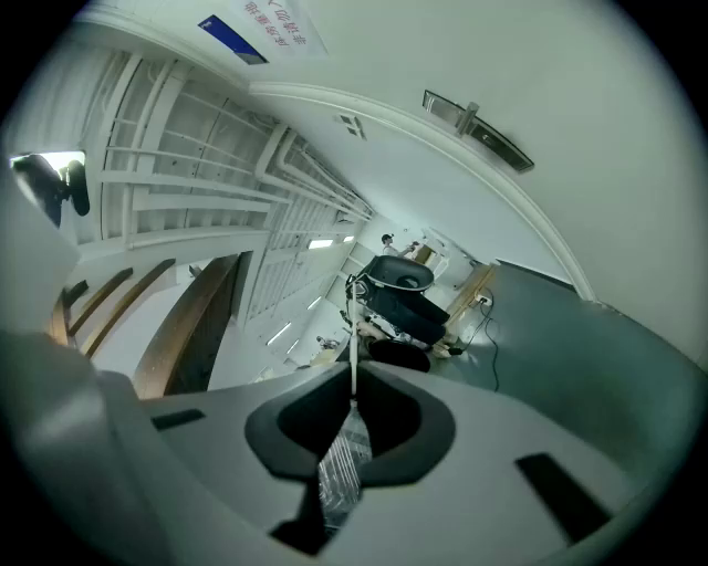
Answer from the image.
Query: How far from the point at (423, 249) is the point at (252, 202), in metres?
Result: About 3.12 m.
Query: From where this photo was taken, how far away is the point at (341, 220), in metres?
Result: About 4.22 m.
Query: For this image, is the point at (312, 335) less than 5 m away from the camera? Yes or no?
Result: No.
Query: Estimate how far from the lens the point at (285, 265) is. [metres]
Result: About 3.14 m.
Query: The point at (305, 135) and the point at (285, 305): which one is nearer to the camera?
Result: The point at (305, 135).
